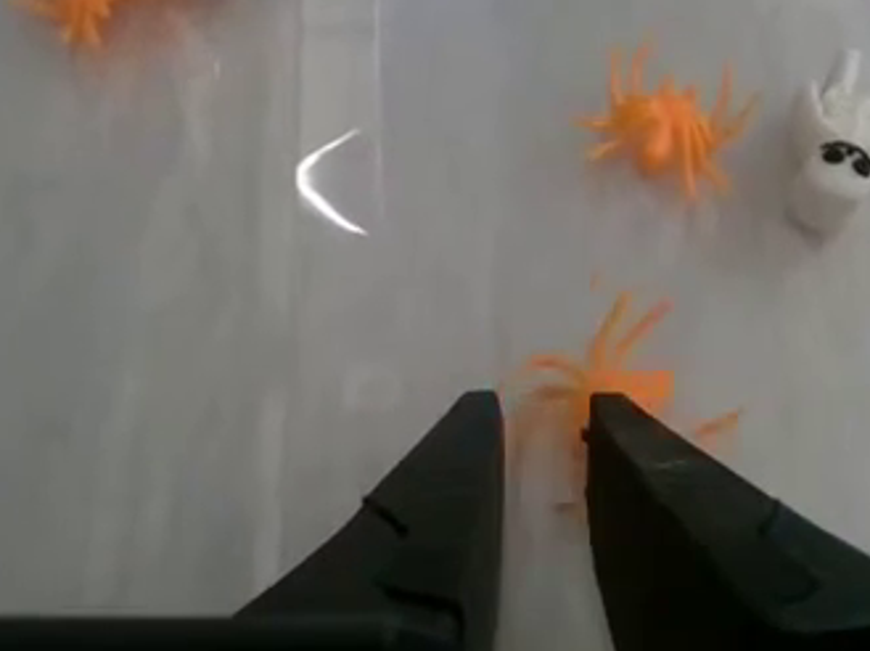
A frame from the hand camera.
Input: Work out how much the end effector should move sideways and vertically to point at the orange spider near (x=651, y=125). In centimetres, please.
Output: Right 1.9 centimeters, then up 3.2 centimeters
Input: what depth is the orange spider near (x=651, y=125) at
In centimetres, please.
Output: Approx. 14.5 centimeters
